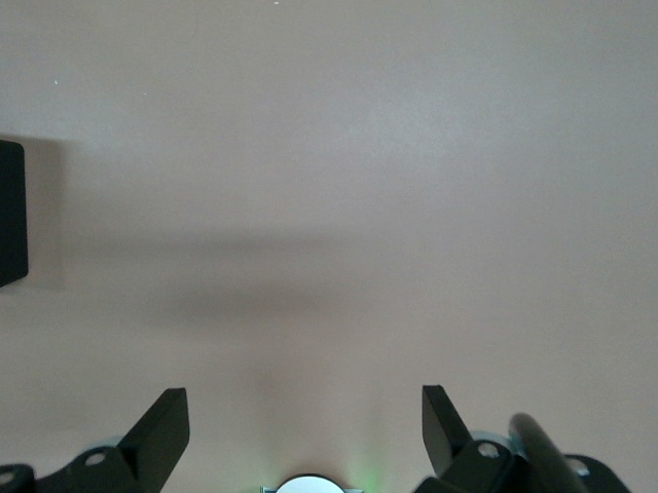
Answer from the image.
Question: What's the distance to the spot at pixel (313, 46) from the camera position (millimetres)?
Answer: Around 590 millimetres

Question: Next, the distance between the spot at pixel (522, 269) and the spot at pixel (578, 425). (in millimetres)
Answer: Around 301 millimetres

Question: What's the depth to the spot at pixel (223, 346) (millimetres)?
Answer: Around 682 millimetres

